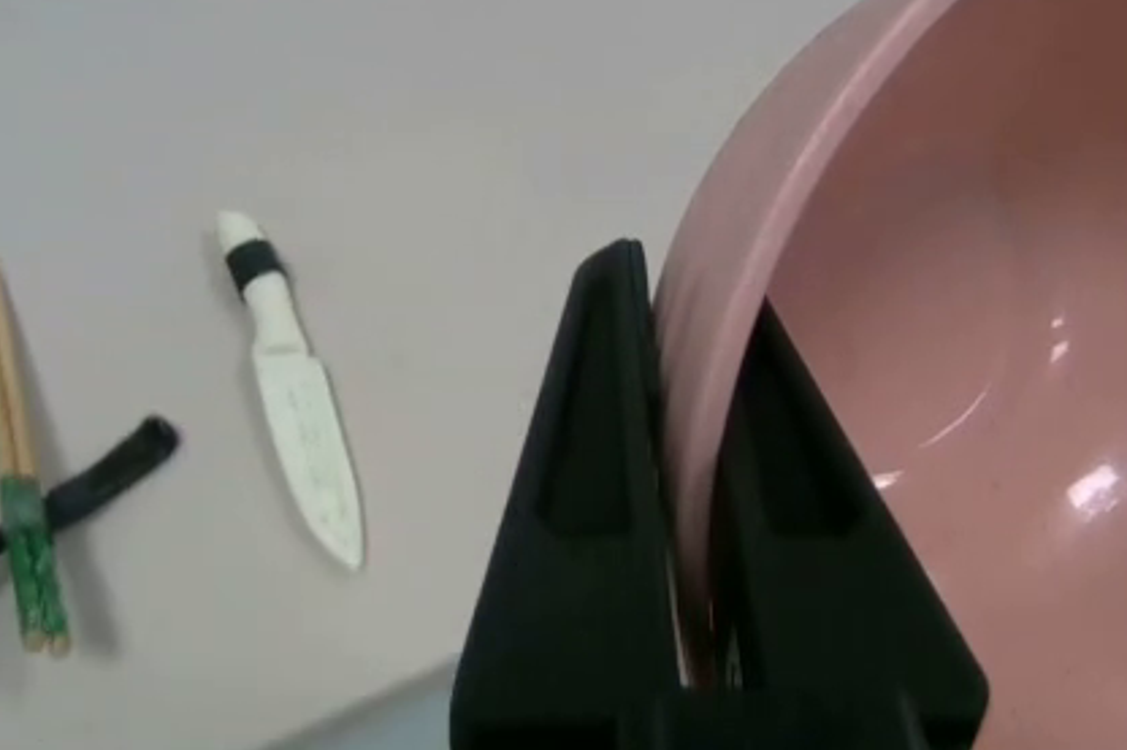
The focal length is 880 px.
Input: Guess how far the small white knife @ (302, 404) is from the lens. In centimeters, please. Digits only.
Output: 36.1
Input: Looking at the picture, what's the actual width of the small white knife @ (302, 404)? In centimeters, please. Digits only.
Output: 2.9
